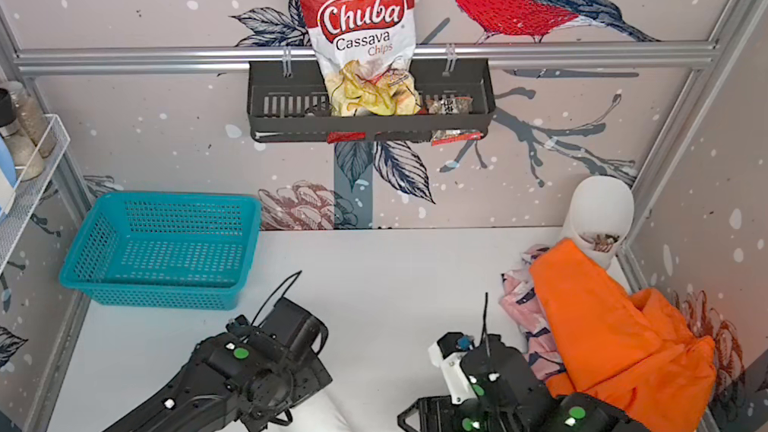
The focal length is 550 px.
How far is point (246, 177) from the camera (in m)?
1.190
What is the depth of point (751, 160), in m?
0.874
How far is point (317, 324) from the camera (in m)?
0.666
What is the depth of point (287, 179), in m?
1.193
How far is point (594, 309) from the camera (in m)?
1.000
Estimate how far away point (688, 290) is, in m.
1.065
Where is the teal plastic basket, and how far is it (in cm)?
(185, 251), 121.4 cm
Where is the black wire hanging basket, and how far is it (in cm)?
(289, 100), 95.9 cm
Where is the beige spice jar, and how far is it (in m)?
(32, 142), 0.869 m
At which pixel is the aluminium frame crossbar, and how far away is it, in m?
(22, 55), 0.940 m
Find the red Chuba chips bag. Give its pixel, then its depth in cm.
(361, 16), 81.1 cm
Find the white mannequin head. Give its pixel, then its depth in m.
(601, 211), 1.123 m
